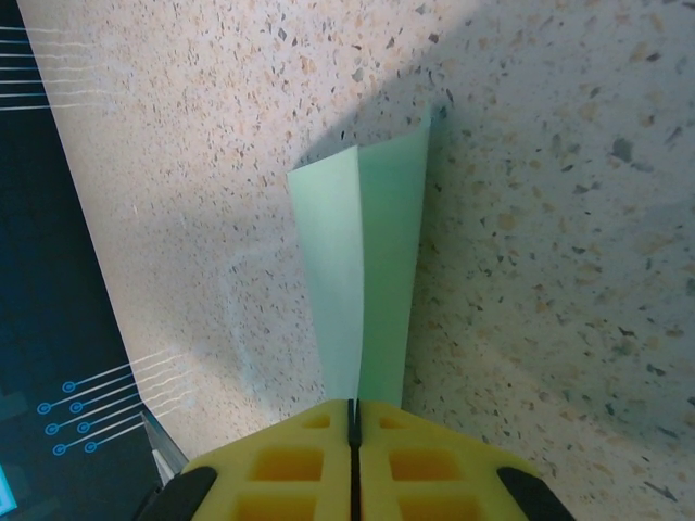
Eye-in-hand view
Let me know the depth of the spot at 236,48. 16.5 cm
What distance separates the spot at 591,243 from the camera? 8.3 cm
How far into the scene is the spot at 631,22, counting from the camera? 6.8 cm
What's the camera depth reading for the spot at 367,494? 5.7 cm
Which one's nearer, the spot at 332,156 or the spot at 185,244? The spot at 332,156
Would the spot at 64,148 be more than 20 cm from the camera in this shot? Yes
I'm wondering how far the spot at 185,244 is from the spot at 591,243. 25.5 cm
